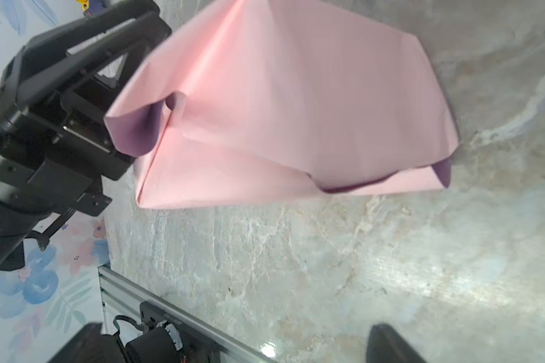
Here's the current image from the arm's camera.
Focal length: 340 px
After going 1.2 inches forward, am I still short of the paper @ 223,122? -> yes
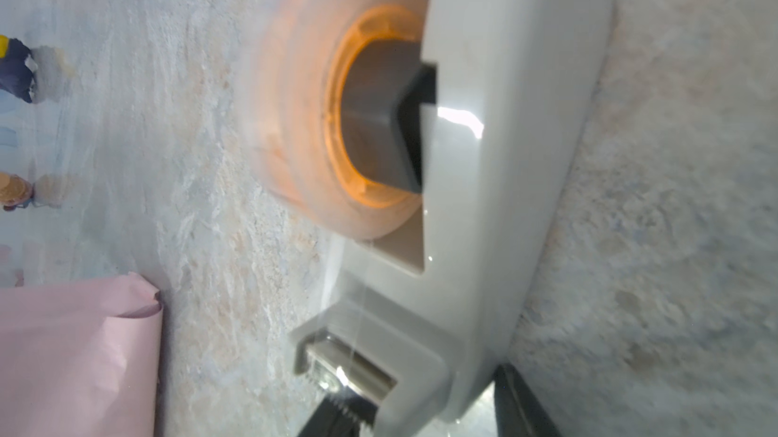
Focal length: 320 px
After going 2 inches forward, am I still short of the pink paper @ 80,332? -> yes
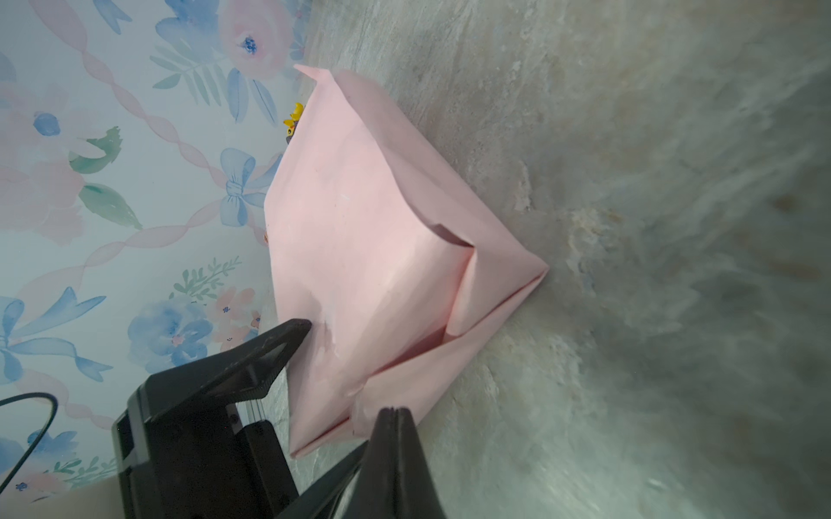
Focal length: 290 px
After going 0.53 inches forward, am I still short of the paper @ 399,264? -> yes
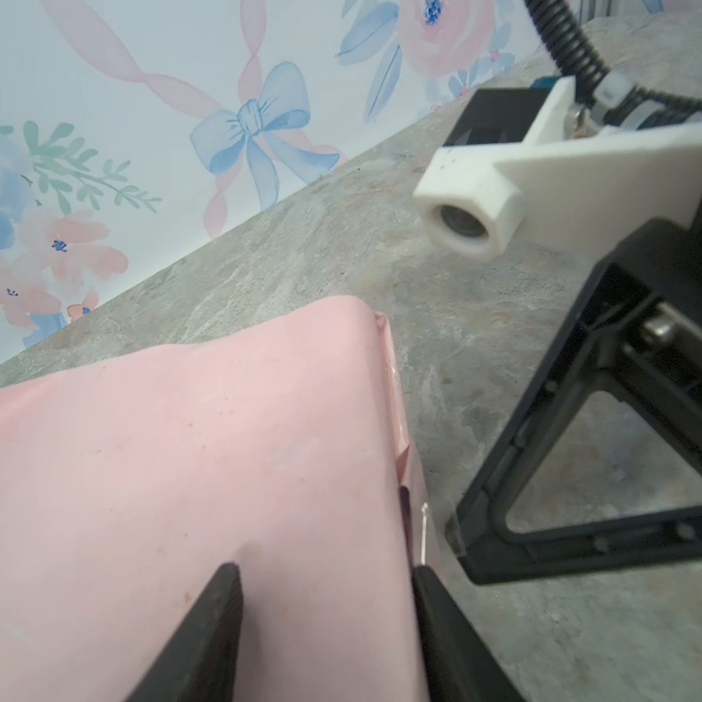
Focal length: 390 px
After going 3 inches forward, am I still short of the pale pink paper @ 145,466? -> no
